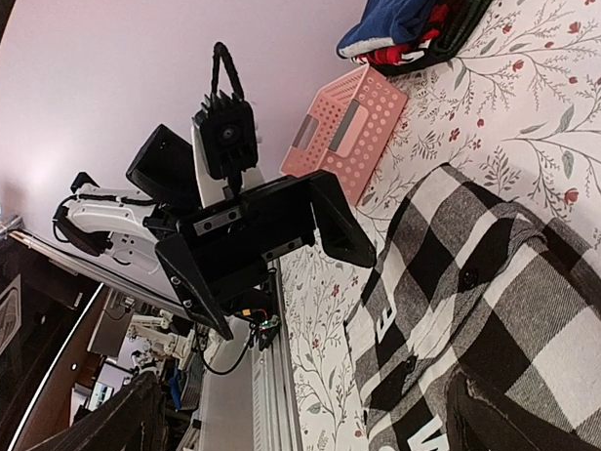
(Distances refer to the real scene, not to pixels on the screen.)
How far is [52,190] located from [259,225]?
2.562 feet

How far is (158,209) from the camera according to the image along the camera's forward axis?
0.355 m

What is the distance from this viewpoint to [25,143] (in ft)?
2.128

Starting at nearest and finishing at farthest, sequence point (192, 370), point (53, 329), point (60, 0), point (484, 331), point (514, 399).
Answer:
point (514, 399), point (484, 331), point (60, 0), point (192, 370), point (53, 329)

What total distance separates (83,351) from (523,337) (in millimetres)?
5591

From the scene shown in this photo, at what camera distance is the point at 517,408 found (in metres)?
0.061

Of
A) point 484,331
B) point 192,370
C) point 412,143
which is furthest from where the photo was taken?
point 192,370

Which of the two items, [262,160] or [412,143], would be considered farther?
[262,160]

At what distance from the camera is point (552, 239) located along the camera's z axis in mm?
172

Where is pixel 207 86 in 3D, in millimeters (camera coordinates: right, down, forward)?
(-208, -309, 678)

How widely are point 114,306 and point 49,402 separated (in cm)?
448.5

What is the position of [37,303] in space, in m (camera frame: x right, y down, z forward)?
(-3.929, 1.178, 3.809)

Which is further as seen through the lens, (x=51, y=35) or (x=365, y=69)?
(x=51, y=35)

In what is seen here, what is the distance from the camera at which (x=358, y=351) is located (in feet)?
0.918

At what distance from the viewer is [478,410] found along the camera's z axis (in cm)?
7.1

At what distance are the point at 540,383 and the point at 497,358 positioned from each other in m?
0.030

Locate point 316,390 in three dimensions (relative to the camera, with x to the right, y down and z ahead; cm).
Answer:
(2.0, 20.1, 37.1)

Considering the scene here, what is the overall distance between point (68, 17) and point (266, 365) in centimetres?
89.1

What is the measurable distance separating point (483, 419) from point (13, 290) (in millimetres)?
4662

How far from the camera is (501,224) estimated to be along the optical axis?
0.169 meters

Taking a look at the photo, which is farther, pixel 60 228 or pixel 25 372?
pixel 25 372

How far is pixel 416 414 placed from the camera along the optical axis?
0.584 ft

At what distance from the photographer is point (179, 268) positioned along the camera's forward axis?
0.191 meters
